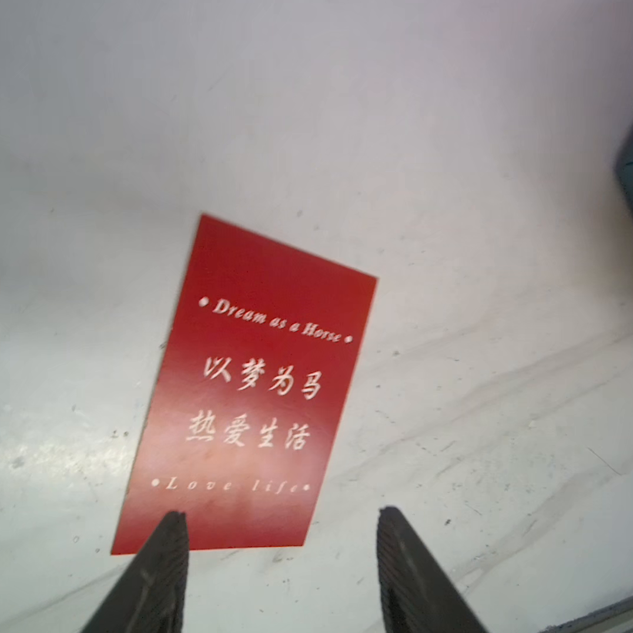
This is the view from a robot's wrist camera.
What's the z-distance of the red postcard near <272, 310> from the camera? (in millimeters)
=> 180 millimeters, roughly.
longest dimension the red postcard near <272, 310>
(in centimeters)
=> It measures roughly 13.8 centimeters.
